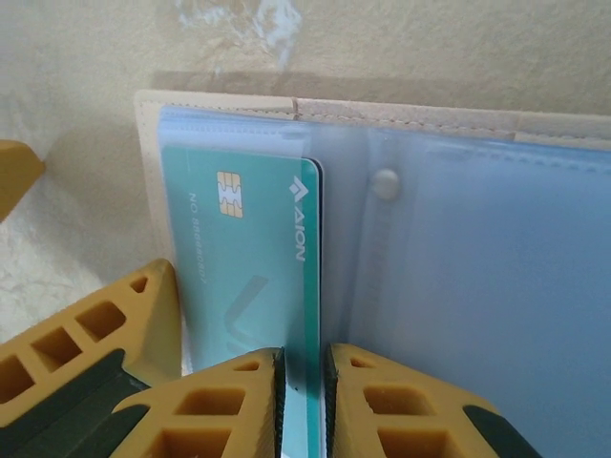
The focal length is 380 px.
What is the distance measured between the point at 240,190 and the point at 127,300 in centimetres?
4.7

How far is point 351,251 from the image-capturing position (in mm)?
88

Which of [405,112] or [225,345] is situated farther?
[225,345]

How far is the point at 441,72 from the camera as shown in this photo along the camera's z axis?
2.83 inches

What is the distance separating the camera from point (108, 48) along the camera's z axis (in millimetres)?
123

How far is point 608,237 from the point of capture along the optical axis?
6.2 cm

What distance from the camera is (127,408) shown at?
6.3 cm

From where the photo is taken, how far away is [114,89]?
0.418ft

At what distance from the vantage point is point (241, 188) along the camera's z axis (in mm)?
91

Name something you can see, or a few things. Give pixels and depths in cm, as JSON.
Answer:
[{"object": "small snap stud", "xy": [386, 183], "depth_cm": 8.1}, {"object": "teal credit card", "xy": [243, 248], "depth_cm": 9.6}]

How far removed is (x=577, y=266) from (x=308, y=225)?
2.01 inches

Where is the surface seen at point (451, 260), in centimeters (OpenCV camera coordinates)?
(3.1, 0.7, 7.9)

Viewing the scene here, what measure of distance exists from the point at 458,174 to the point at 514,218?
13 mm

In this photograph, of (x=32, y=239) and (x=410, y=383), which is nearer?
(x=410, y=383)

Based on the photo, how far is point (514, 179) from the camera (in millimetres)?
68

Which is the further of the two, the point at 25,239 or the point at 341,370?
the point at 25,239

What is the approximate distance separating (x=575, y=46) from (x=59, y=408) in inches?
4.73

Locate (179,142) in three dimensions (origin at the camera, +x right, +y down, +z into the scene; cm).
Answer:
(-3.3, -2.2, 9.8)
